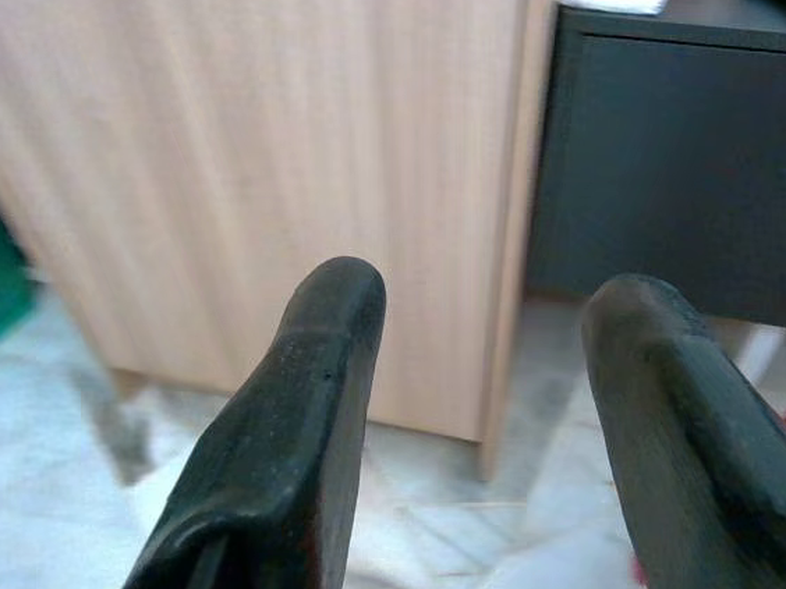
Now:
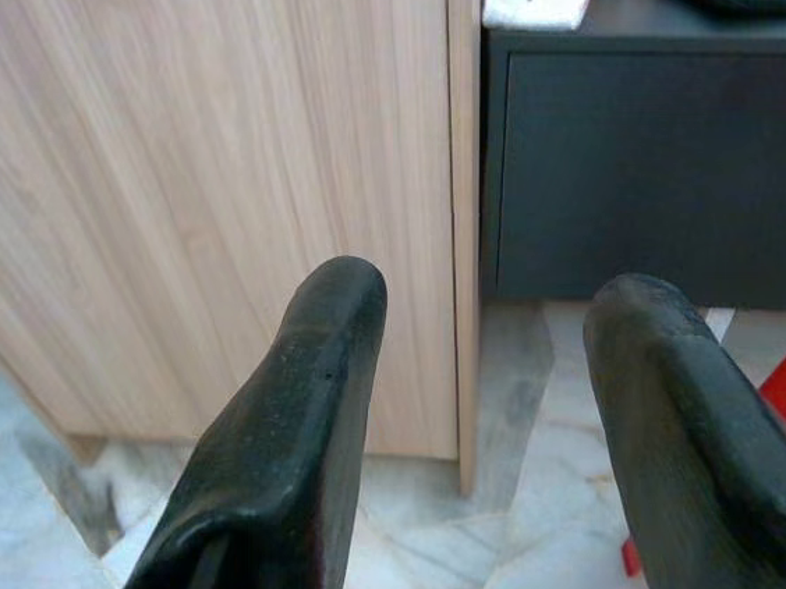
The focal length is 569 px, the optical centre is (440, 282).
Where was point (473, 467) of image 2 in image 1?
[494, 454]
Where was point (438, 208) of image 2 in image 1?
[493, 179]
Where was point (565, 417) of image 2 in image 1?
[593, 419]
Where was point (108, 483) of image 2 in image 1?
[143, 420]
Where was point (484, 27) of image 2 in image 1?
[562, 4]
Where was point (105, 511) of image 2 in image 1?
[137, 445]
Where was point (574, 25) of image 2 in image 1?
[655, 10]
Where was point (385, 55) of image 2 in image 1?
[460, 15]
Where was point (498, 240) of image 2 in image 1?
[548, 227]
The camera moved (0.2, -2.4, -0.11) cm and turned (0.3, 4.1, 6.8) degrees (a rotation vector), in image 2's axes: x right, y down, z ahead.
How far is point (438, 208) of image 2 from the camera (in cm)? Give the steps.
Same point in image 1: (493, 179)
Lens distortion: small
With the camera's turn undone = (493, 179) rotated by (-0.3, -4.1, -6.8) degrees = (440, 179)
Disparity in y = 179 - 208 = -29 px
Pixels from centre = 179 - 282 = -103 px
Depth = (focal length · move down - pixels from centre · move ahead) / disparity = (569 · (-2.4) - (-103) · (-0.11)) / (-29) = (-1365.6 - 11.33) / (-29) = -1376.93 / (-29) = 47.5 cm
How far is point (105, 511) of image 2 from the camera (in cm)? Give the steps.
Same point in image 1: (137, 445)
Lens distortion: small
With the camera's turn undone = (137, 445) rotated by (-0.3, -4.1, -6.8) degrees = (105, 494)
Disparity in y = 494 - 511 = -17 px
Pixels from centre = 494 - 282 = 212 px
Depth = (focal length · move down - pixels from centre · move ahead) / disparity = (569 · (-2.4) - 212 · (-0.11)) / (-17) = (-1365.6 - (-23.32)) / (-17) = -1342.28 / (-17) = 79.0 cm
